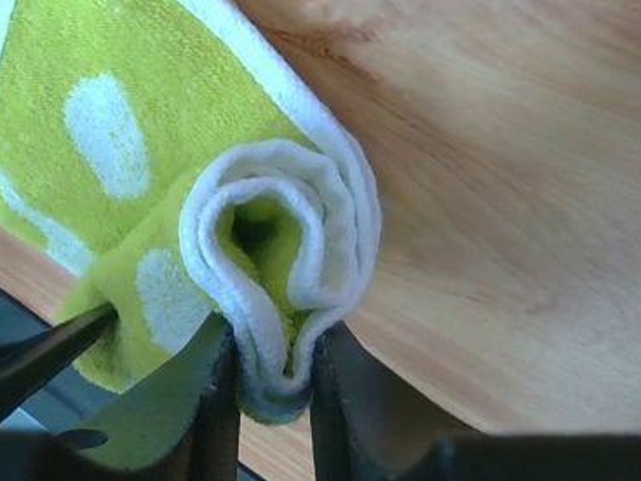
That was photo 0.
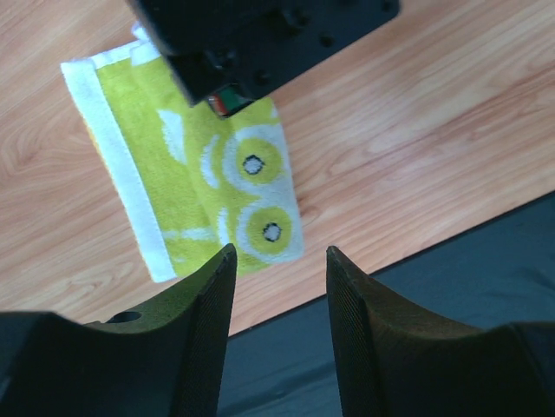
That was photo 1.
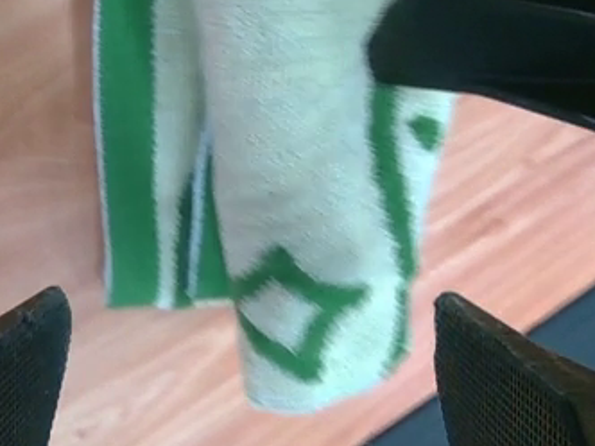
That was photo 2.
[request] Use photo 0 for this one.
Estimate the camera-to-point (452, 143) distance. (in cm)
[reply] 13.1 cm
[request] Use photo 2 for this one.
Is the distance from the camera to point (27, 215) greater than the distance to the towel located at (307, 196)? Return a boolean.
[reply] true
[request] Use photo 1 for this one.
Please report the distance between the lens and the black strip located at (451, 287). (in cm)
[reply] 22.3 cm
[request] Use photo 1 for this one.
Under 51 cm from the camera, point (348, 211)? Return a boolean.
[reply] true
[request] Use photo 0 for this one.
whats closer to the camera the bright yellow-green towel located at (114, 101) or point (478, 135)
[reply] point (478, 135)
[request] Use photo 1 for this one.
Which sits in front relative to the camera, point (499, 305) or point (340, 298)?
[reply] point (340, 298)
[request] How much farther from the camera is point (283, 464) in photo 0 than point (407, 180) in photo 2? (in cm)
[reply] 9.2 cm
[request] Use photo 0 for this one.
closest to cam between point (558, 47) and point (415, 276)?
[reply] point (558, 47)
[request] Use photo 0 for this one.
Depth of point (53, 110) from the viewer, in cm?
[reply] 16.7 cm
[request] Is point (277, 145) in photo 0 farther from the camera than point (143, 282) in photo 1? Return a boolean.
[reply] false
